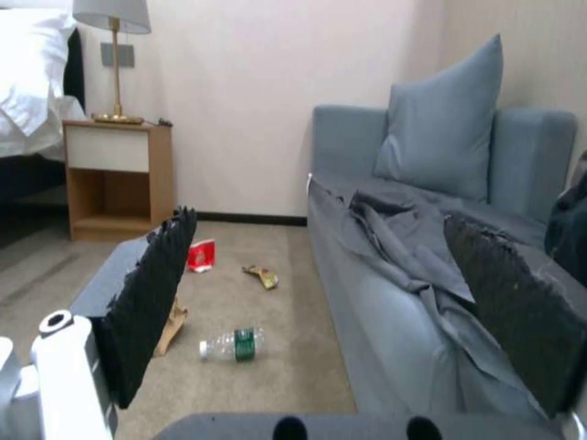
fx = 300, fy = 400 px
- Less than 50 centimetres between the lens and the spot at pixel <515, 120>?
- no
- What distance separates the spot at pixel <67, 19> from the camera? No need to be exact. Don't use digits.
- one hundred fifty-eight centimetres
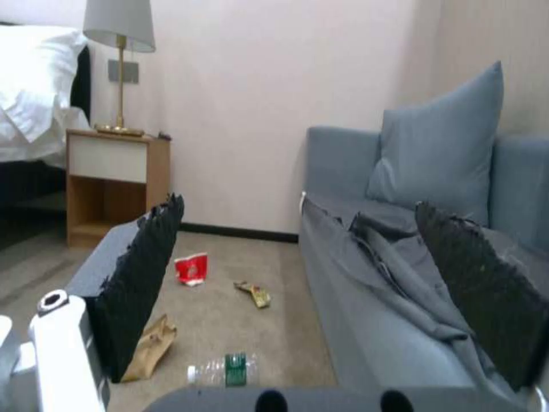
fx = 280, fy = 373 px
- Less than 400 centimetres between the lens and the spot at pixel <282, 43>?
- yes
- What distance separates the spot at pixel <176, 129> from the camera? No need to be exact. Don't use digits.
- one hundred seventy-four centimetres
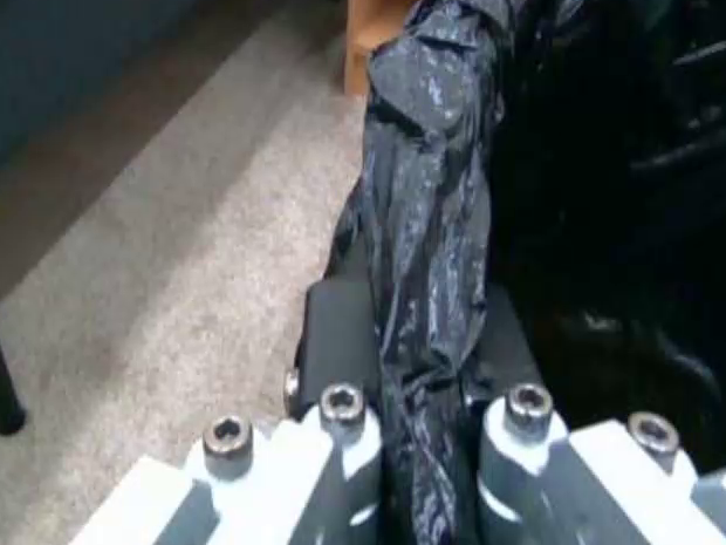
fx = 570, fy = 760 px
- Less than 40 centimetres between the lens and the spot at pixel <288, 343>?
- no
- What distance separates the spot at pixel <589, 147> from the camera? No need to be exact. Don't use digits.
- nineteen centimetres
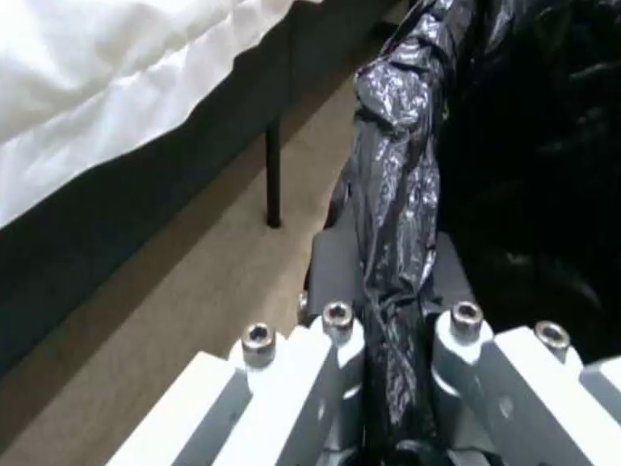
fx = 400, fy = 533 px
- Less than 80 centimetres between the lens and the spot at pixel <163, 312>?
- yes
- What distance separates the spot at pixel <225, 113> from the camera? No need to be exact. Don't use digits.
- fifty centimetres
